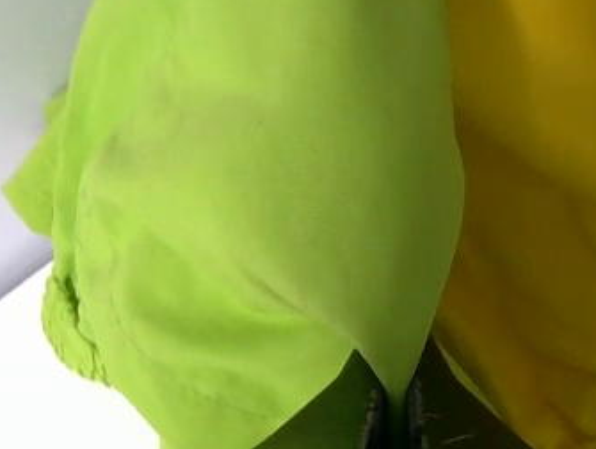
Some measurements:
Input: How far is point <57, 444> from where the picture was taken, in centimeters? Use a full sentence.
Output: The camera is separated from point <57, 444> by 48.9 cm.
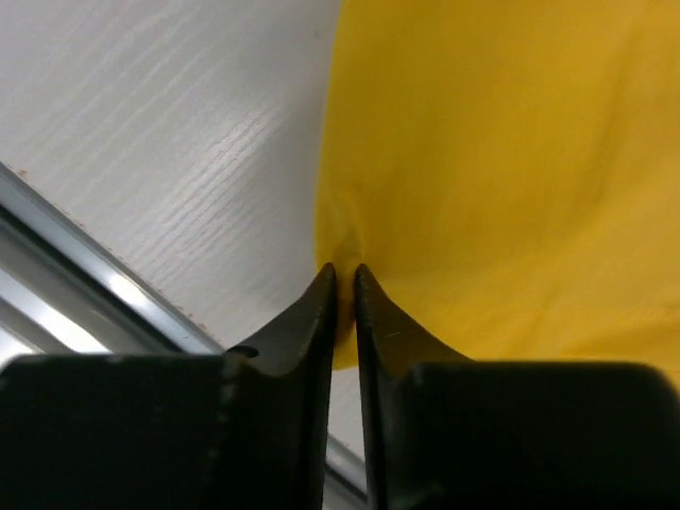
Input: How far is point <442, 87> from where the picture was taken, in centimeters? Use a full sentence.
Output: The camera is separated from point <442, 87> by 14.0 cm.
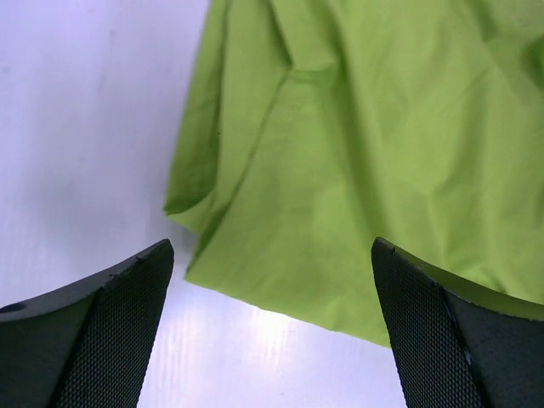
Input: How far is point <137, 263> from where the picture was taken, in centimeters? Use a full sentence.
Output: The camera is separated from point <137, 263> by 11.5 cm.
